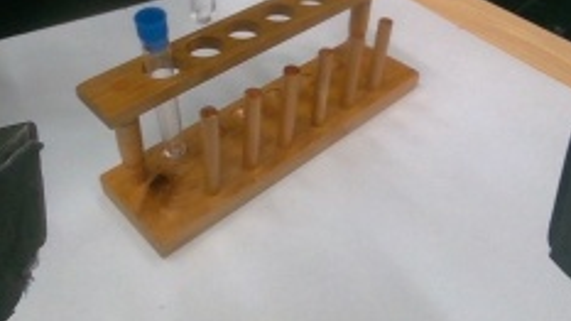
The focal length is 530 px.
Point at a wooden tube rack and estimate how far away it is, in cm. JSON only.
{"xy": [251, 138], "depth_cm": 31.4}
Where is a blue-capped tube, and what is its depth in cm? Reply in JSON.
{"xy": [150, 18], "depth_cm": 26.1}
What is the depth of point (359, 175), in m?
0.345
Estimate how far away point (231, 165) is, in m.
0.332
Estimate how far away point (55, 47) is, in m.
0.470
